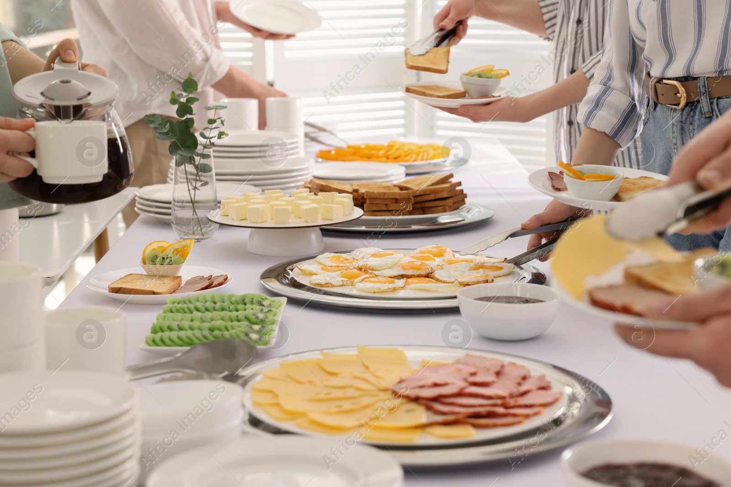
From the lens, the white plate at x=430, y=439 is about 1.14m away.
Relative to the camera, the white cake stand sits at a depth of 1.87m.
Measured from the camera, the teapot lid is 1.38m away.
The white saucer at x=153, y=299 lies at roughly 1.57m from the camera.
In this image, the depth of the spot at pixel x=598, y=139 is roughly 2.00m.
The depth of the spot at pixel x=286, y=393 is 1.21m.
